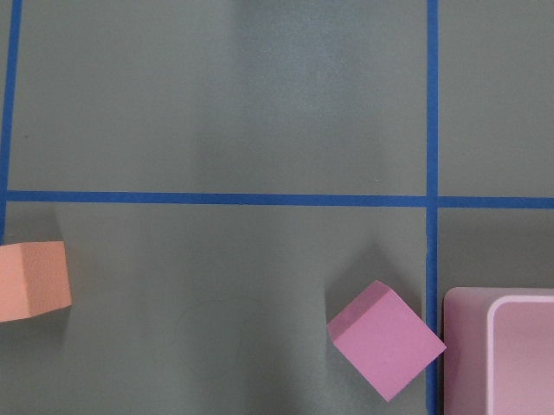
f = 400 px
I'd like the distance from the camera to the pink cube at (x=384, y=338).
approx. 0.296 m
how far apart the point at (x=90, y=373) and the pink cube at (x=384, y=338)
approx. 0.268 m
Where along the depth axis is the point at (x=215, y=345), counting from the camera?
approx. 0.364 m
Find the distance between the point at (x=356, y=283) and the camera.
approx. 0.360 m
